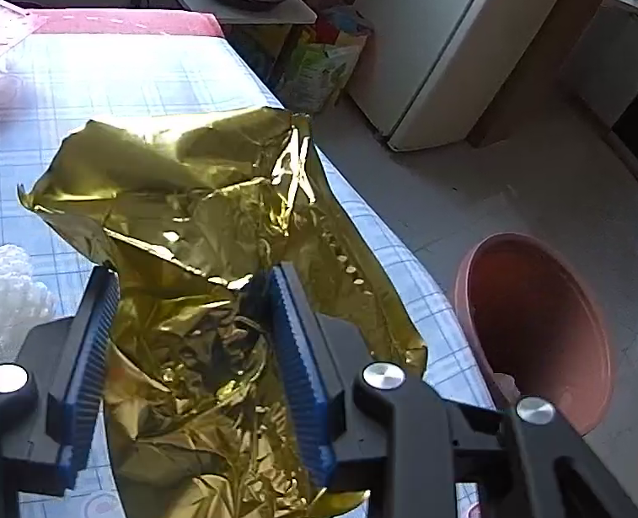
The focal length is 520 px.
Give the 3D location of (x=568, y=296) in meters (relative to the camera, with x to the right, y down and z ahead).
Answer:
(0.330, 0.063, 0.627)

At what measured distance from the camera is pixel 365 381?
0.268 ft

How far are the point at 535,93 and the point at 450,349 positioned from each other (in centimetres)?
198.6

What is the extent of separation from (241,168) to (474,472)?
93 mm

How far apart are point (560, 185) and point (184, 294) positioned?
247.1 cm

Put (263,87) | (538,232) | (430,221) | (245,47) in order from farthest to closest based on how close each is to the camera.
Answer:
(538,232)
(430,221)
(245,47)
(263,87)

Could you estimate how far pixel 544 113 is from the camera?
104.71 inches

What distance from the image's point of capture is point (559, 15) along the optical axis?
1617mm

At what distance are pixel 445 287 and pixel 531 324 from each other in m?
0.890

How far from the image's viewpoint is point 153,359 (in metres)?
0.115

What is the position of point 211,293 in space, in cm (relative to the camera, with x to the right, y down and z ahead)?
(-2.4, 0.8, 11.7)

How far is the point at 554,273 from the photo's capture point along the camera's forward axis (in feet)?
2.057

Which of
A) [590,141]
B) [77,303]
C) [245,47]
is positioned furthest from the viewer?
[590,141]

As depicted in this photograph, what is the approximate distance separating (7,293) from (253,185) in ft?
0.588

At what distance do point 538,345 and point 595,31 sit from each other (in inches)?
113.75

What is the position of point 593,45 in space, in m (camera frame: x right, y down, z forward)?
(1.812, -1.191, 2.748)

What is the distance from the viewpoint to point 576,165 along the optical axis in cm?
247.4

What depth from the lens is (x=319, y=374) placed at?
8.7cm

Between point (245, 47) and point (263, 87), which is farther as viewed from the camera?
point (245, 47)

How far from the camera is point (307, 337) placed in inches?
3.72

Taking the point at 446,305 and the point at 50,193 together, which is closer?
the point at 50,193

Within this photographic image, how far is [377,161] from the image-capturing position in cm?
175.2

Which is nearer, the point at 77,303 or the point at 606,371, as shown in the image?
the point at 77,303
